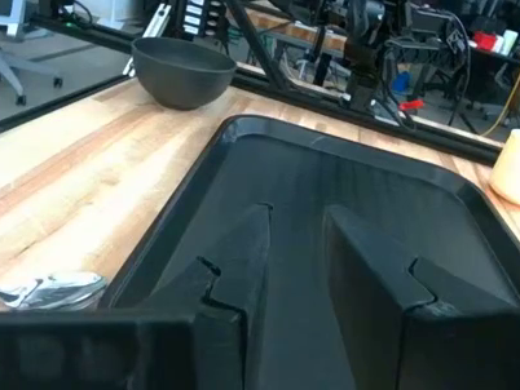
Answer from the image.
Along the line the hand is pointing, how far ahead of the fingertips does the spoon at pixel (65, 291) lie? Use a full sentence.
In the pointing direction, the distance still to close between the jaws and the spoon at pixel (65, 291) is 11.6 cm.
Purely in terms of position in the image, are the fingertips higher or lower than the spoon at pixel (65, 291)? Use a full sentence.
The fingertips are higher in the image.
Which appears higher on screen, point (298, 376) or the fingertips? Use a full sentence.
The fingertips are higher in the photo.
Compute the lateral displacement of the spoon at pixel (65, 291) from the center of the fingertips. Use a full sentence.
To line the gripper up with the spoon at pixel (65, 291), it needs to move 13.3 cm left.
